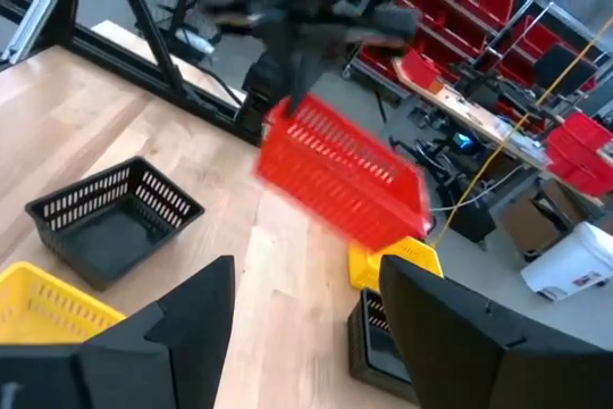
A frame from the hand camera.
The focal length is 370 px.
Moving the red basket at 324,163 over to the yellow basket at 26,310 requires a horizontal shift in the frame to the left.
the red basket at 324,163 is the destination; in depth from the camera, the black basket at 112,216 goes closer
From the camera's view, relative to the black basket at 112,216, the red basket at 324,163 is on the right.
Along the image's vertical axis, the red basket at 324,163 is displaced from the yellow basket at 26,310 in this direction: up.
The yellow basket at 26,310 is the target; the vertical direction the black basket at 112,216 needs to travel in the image is down.
